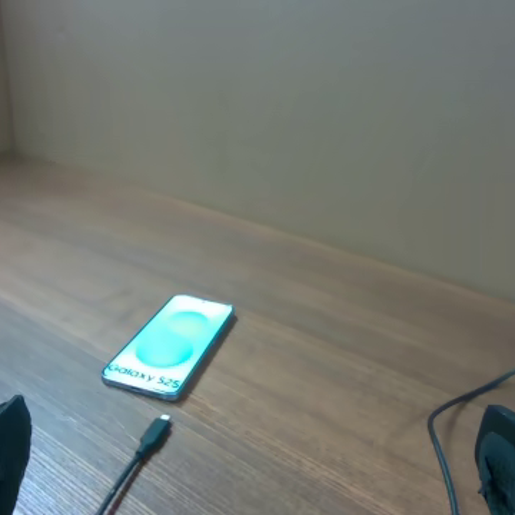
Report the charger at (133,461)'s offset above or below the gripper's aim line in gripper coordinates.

Down 17.8 cm.

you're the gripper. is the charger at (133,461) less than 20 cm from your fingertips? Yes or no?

No.

